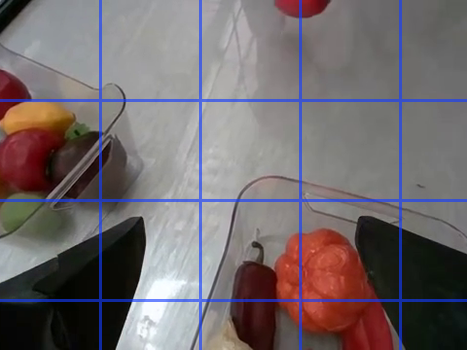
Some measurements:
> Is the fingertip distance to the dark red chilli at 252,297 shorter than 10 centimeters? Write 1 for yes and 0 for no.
0
